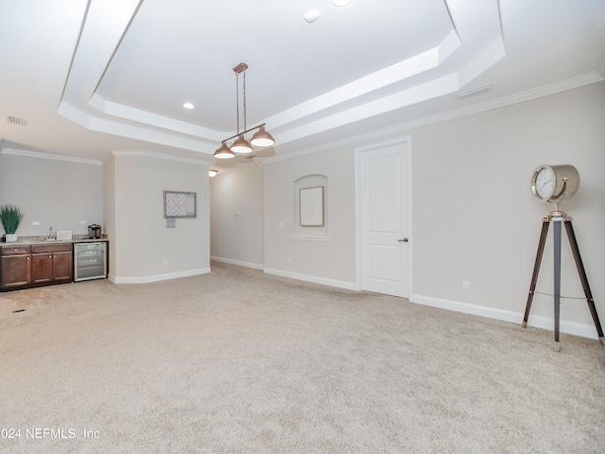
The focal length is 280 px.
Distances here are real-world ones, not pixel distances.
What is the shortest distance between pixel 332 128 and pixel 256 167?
3.14m

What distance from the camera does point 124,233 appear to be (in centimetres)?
555

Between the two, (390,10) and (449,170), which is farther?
(449,170)

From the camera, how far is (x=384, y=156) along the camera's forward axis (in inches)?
179

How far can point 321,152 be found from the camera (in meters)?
5.32

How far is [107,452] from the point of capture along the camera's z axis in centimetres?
145

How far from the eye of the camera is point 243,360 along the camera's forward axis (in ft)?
7.93

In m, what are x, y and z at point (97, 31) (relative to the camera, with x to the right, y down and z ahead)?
(-1.74, -1.66, 2.37)

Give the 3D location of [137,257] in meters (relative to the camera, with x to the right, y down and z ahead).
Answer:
(-3.28, 0.60, 5.56)

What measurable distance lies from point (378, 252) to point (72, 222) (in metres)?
6.37

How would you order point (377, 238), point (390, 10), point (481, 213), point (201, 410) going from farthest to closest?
point (377, 238) > point (481, 213) > point (390, 10) > point (201, 410)

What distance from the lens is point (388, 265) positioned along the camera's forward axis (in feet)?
14.9

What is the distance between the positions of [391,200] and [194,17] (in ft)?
11.1

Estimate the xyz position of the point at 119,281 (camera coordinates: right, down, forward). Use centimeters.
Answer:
(-358, 107, 547)

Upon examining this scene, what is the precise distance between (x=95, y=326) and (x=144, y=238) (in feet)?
8.71

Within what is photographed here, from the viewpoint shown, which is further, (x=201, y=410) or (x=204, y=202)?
(x=204, y=202)

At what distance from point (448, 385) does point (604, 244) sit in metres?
2.26

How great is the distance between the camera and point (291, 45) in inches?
113

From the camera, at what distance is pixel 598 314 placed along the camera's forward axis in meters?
2.83

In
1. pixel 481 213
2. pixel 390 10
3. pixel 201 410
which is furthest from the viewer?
pixel 481 213

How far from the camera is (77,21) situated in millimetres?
2028

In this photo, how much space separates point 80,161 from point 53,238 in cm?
171

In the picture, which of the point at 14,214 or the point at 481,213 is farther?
the point at 14,214
